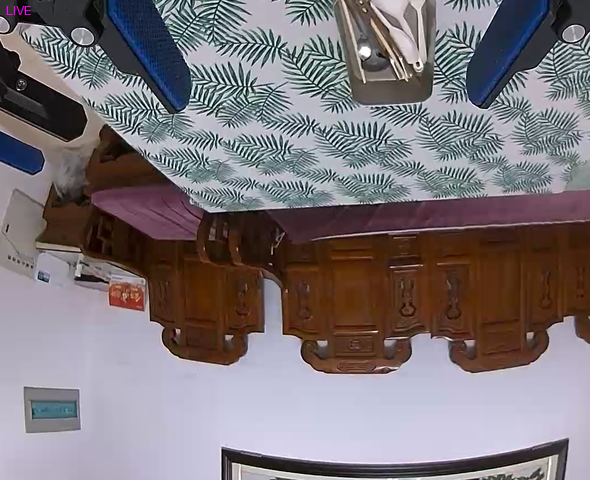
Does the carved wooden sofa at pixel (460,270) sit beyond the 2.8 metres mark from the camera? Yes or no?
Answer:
No
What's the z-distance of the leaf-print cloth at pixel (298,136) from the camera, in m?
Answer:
0.68
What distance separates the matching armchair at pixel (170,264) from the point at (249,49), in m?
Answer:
1.56
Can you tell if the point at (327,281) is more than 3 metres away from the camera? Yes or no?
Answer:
No
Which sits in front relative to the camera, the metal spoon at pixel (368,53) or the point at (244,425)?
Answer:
metal spoon at pixel (368,53)
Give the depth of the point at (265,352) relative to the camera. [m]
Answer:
1.69
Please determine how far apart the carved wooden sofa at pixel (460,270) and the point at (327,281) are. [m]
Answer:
0.63
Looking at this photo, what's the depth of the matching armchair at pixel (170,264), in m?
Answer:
1.83
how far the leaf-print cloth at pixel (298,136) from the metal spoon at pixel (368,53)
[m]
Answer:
0.27
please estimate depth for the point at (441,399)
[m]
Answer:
1.41
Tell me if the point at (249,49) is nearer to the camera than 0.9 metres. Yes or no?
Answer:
Yes
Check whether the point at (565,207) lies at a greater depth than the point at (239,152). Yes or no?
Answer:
Yes
